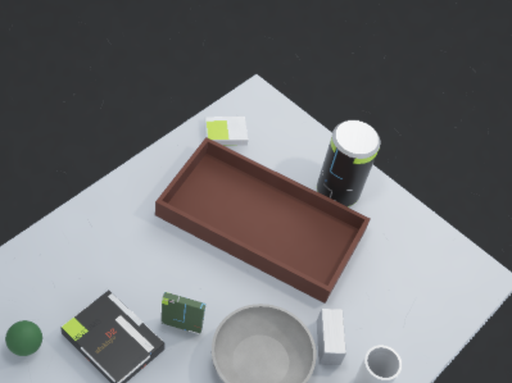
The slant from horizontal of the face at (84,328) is 0°.
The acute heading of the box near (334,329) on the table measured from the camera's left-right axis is 89°.
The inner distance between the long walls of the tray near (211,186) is 12.5 cm.
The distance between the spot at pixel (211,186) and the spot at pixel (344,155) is 20.2 cm.
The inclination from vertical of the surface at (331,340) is 90°.
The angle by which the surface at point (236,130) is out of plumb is 90°.
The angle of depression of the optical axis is 53°.
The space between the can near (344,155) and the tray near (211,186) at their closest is 1.1 cm.
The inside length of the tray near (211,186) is 25.2 cm.
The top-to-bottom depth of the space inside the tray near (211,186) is 2.7 cm.
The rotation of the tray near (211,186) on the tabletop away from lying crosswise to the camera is 28°.
